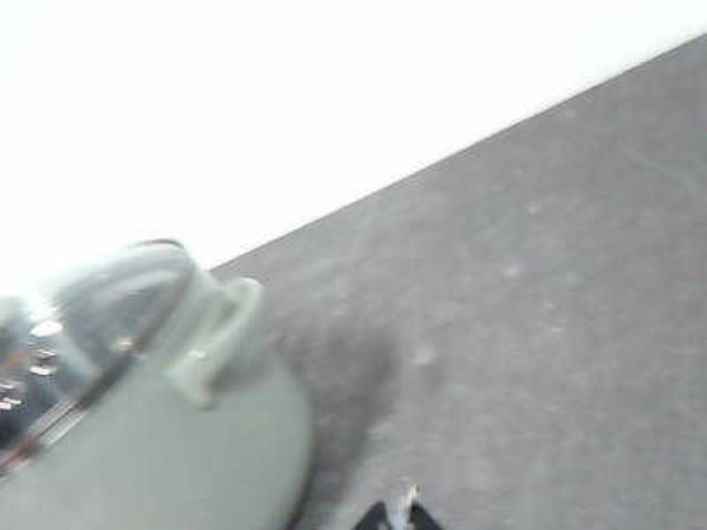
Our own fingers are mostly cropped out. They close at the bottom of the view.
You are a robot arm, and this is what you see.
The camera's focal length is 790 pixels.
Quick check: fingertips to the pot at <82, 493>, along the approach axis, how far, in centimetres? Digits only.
17.5
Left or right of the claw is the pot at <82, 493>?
left
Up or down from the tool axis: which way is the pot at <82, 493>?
down
